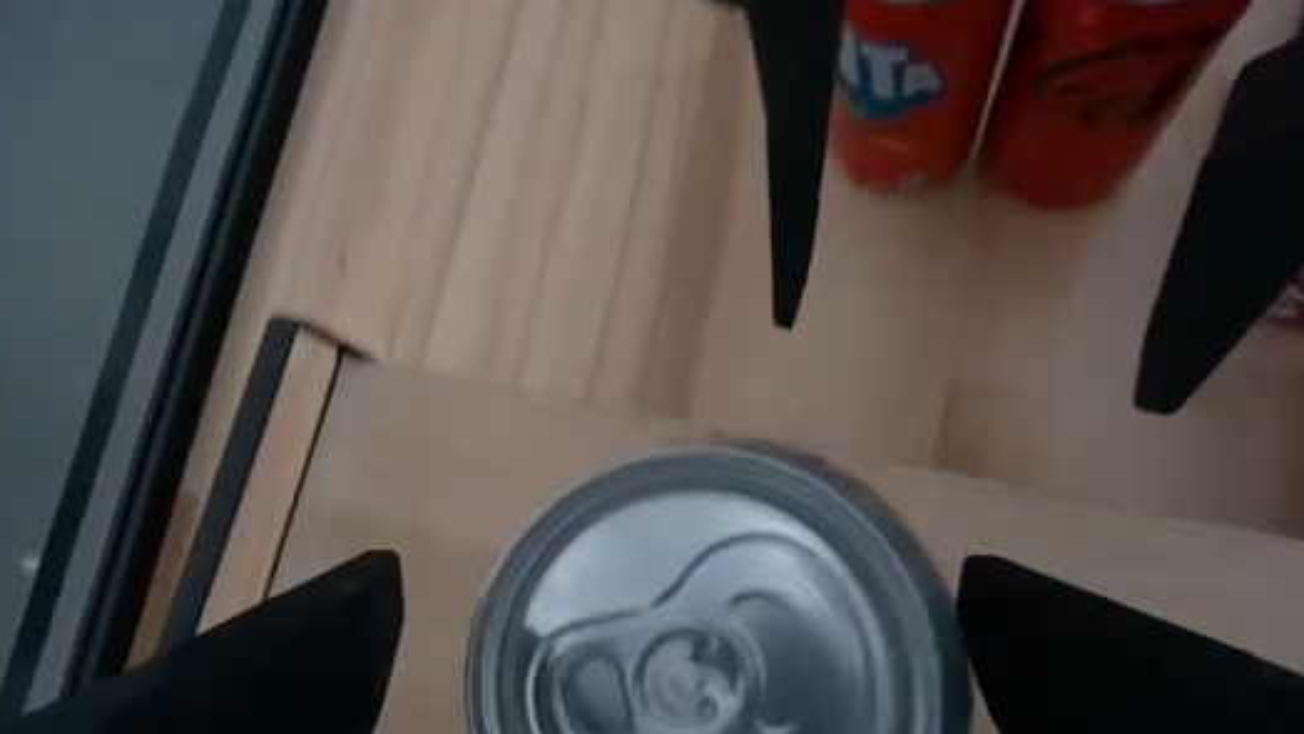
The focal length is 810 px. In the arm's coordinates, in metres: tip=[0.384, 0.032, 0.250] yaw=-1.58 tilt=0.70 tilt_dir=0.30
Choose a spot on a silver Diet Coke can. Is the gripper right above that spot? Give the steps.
Silver Diet Coke can: at (715, 673)
Where the gripper would land: (689, 595)
Offset right in the image: about 0.005 m
Offset up in the image: about -0.011 m
Image right, in the arm's axes = (cos(yaw), sin(yaw)) = (cos(-1.58), sin(-1.58)) = (-0.009, -1.000)
Image up, in the arm's axes = (-sin(yaw), cos(yaw)) = (1.000, -0.009)
Move = offset right * image right + offset up * image up = 0.005 * (-0.009, -1.000) + (-0.011) * (1.000, -0.009) = (-0.011, -0.005) m
New position = tip + move = (0.384, 0.032) + (-0.011, -0.005) = (0.373, 0.027) m
Length of the move = sqrt((-0.011)^2 + (-0.005)^2) = 0.012 m
Lined up (within 0.02 m)? 0.012 < 0.02, so yes
